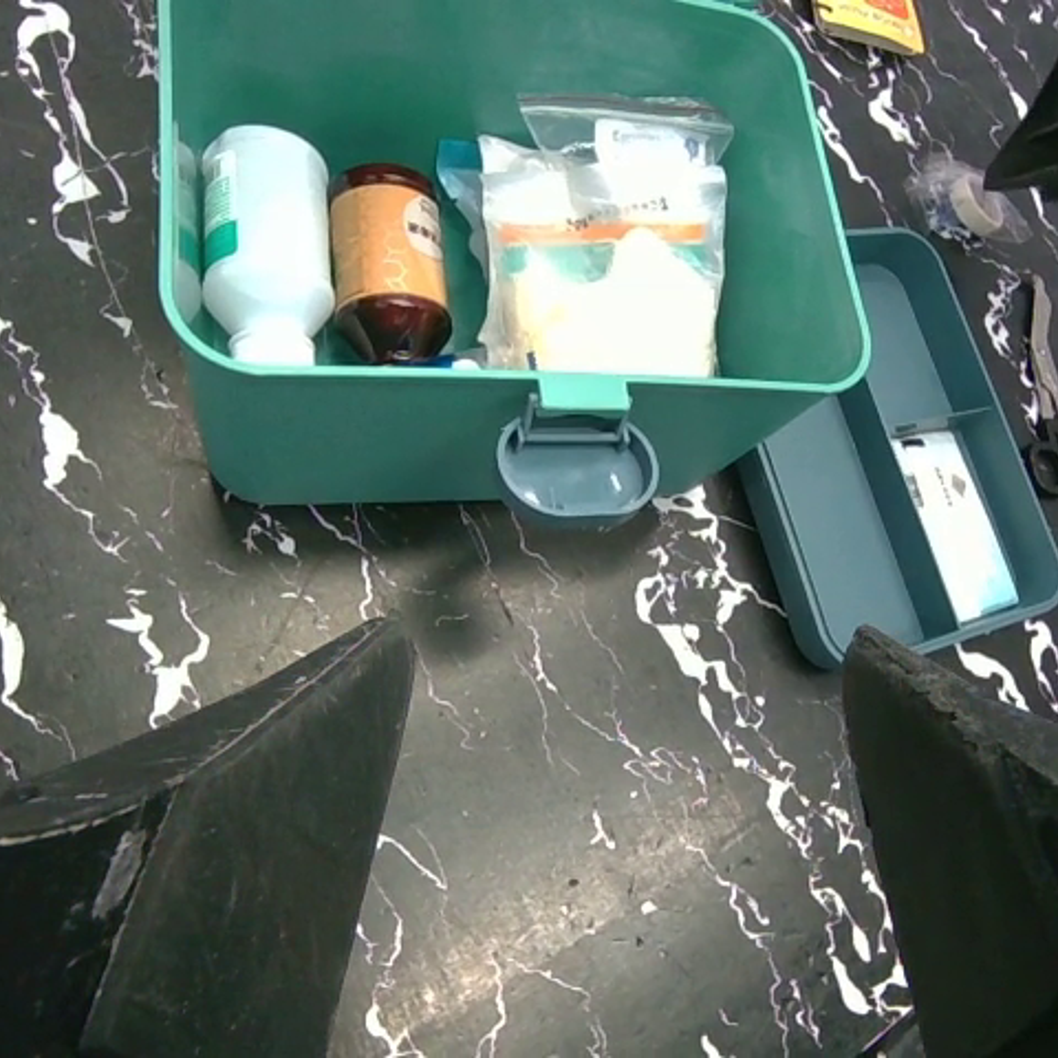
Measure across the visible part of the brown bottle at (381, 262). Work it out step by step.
Real size ≈ 4.0 cm
Edges: (334, 268), (441, 256)
Apparent size = √((441 − 334)² + (268 − 256)²) = 108 px
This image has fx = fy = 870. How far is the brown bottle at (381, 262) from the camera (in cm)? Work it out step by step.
Distance = focal length × real size / apparent size = 870 × 4.0 / 108 = 32.2 cm
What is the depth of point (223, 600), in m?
0.309
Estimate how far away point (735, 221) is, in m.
0.358
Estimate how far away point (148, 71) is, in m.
0.356
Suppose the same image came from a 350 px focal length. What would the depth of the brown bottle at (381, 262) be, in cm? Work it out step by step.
Distance = focal length × real size / apparent size = 350 × 4.0 / 108 = 13.0 cm
